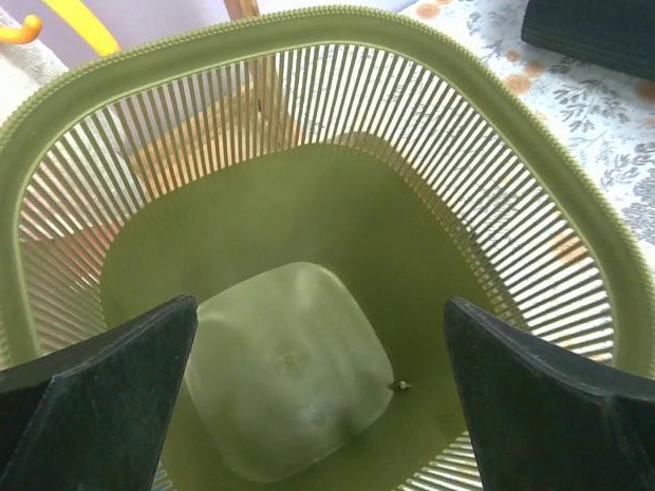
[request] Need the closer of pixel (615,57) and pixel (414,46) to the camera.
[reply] Pixel (414,46)
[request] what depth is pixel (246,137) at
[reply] About 286 millimetres
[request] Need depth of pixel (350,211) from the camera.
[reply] About 389 millimetres
